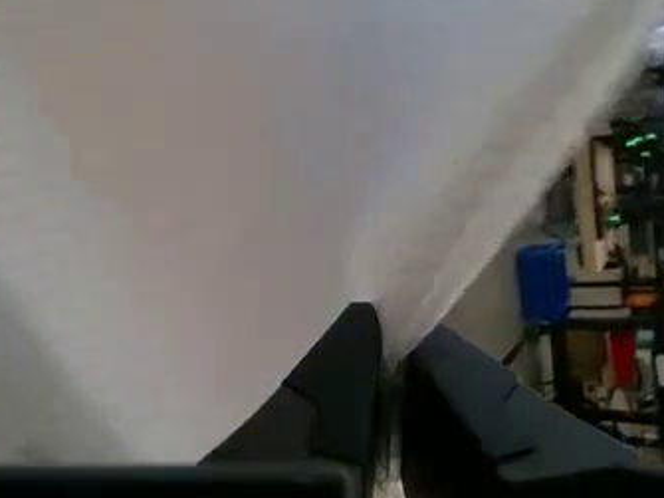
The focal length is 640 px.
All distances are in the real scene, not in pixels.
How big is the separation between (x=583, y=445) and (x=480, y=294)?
351.2 centimetres

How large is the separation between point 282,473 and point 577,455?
3.5 cm

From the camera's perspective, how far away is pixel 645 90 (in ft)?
9.075

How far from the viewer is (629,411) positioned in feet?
12.997

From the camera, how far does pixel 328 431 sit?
0.063m

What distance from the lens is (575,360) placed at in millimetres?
4032

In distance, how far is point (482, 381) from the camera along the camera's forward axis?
74mm

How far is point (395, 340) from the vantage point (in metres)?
0.090

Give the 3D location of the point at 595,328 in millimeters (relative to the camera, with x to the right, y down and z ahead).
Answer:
(1611, 481, 3958)

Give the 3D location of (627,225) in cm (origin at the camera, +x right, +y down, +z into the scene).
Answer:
(122.7, -10.1, 267.3)

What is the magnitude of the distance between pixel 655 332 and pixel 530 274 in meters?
0.783

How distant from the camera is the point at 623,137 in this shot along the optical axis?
2589mm

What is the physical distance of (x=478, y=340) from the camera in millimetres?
3408

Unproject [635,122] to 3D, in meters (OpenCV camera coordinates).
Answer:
(1.230, -0.516, 2.591)

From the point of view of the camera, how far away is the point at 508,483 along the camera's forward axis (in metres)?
0.056
